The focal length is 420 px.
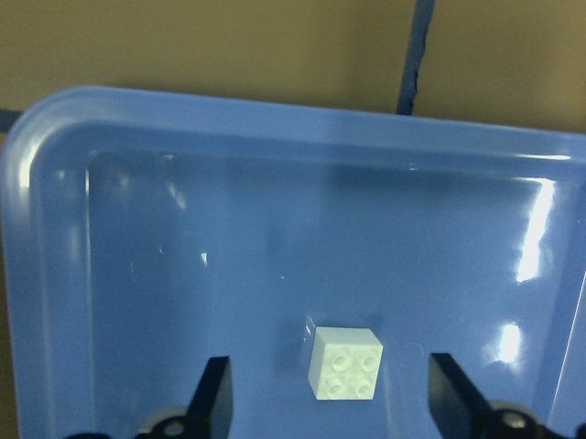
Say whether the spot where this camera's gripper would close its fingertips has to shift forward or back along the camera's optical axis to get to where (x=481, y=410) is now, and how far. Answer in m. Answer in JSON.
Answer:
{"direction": "back", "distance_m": 0.047}

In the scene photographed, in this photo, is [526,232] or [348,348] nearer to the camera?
[348,348]

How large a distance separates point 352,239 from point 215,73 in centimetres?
10.6

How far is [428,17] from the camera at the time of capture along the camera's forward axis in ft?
0.676

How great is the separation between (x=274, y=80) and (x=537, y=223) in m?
0.172

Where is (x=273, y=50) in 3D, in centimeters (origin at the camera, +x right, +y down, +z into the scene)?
(-1.0, -7.8, 19.5)

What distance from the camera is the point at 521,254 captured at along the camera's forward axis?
0.820ft

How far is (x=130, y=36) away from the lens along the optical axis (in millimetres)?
181

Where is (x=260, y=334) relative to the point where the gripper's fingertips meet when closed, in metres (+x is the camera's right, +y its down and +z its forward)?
(-0.031, 0.003, 0.066)

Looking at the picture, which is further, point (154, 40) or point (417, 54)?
point (417, 54)

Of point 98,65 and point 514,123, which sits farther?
point 514,123

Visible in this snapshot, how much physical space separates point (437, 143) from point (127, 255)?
5.97 inches

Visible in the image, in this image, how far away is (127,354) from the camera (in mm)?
212

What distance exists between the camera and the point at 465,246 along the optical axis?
24.0 centimetres

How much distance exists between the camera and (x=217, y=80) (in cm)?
19.3

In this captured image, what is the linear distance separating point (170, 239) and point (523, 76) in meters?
0.201

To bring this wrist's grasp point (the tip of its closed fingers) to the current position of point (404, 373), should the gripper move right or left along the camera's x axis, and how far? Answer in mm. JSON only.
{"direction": "right", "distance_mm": 52}

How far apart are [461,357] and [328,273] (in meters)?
0.105

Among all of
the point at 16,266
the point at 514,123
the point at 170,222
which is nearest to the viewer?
the point at 16,266

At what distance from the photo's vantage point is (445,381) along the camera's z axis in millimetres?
131

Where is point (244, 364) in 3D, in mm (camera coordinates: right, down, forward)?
(-27, 77, 228)

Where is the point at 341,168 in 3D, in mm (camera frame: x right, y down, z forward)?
(23, -26, 213)

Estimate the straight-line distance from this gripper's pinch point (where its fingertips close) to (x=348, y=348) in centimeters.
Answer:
6.1

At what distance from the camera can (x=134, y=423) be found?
0.222 m

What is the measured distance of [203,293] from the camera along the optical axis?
214 millimetres

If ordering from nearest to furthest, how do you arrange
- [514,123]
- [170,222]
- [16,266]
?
[16,266]
[170,222]
[514,123]

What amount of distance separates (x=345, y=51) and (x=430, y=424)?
226mm
